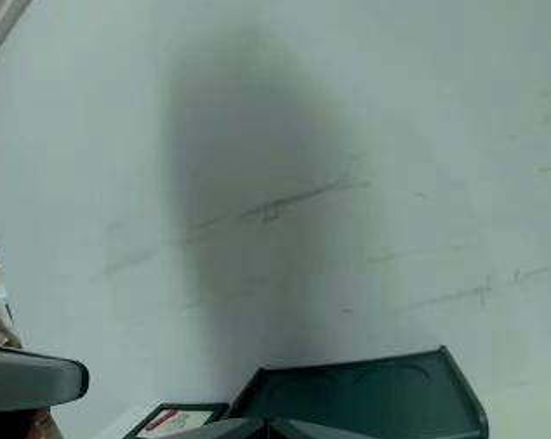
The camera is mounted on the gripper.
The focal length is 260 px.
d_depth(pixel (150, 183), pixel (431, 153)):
12 centimeters
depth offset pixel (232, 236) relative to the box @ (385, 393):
13 centimeters
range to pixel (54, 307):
51 centimeters
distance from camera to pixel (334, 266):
30 centimeters
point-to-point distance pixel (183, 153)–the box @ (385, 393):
40 centimeters
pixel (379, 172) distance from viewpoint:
29 centimeters
